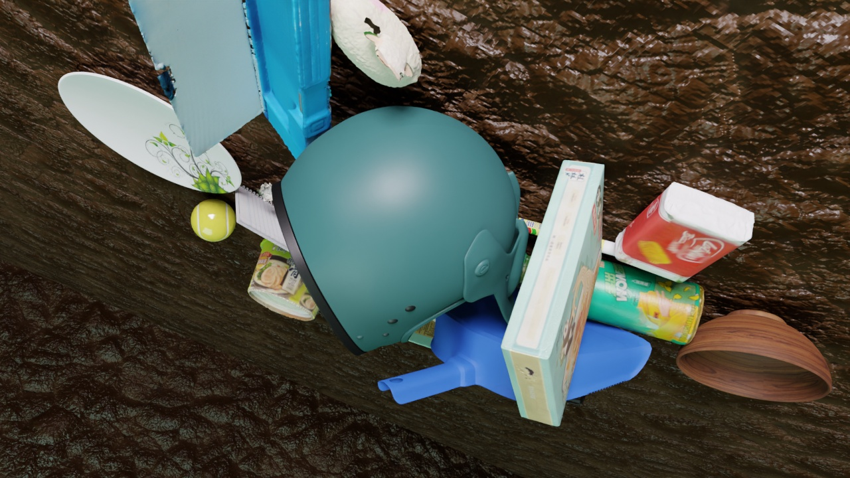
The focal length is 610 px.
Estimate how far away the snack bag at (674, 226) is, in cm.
55.6
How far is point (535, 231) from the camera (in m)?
0.640
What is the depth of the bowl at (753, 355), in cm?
66.7
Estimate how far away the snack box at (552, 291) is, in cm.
54.3
